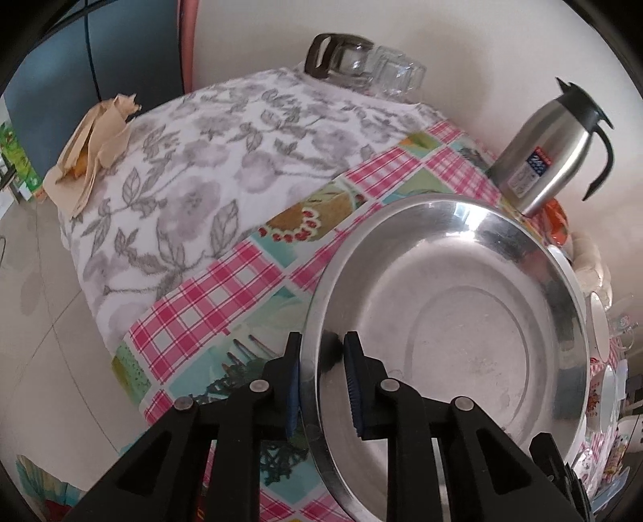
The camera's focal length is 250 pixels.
Taking depth into account, what's the distance between the surface at (215, 272) and the surface at (287, 394)? No need to be exact. -> 13 centimetres
Do you have the grey floral cloth in sight? (Y/N) -> Y
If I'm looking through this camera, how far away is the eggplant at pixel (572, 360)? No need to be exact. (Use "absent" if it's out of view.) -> absent
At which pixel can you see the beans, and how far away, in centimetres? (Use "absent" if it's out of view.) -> absent
Report the depth value at the steel pan at pixel (462, 341). No need to be exact. (Use "absent" if it's out of view.) -> 14 centimetres
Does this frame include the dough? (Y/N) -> N
